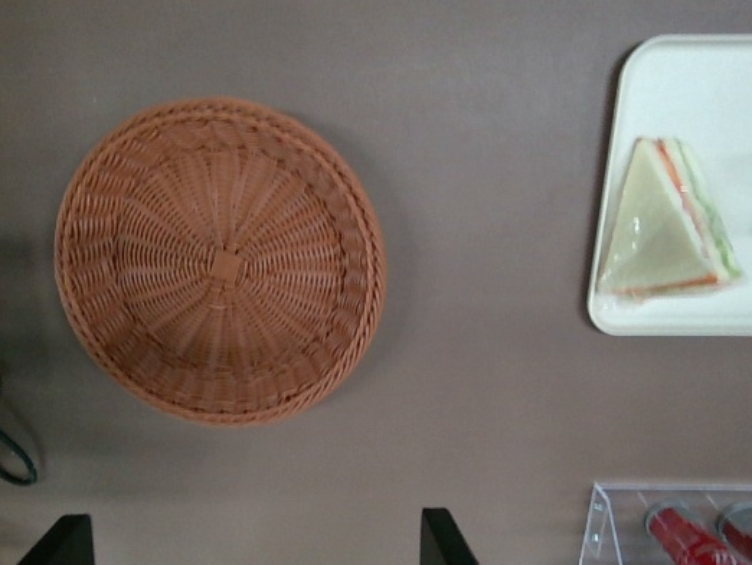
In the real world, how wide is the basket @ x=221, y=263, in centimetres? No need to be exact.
Approximately 29 cm.

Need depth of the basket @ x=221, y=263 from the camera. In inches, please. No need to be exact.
Approximately 21 in.

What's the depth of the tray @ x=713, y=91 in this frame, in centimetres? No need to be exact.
Approximately 49 cm.

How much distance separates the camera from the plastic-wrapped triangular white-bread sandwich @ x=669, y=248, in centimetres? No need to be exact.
Approximately 52 cm.

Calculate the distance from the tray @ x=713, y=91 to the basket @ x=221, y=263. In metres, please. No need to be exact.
Approximately 0.47 m.

